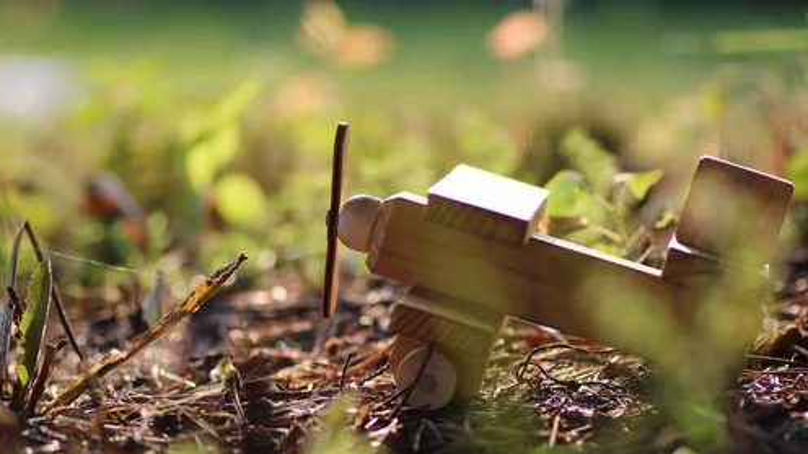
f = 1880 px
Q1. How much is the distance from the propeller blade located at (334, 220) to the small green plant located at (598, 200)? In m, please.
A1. 0.114m

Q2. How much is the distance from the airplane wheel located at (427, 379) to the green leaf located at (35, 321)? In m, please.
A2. 0.107m

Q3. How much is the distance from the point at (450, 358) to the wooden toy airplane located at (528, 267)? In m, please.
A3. 0.033m

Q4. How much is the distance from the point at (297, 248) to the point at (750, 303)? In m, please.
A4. 0.319m

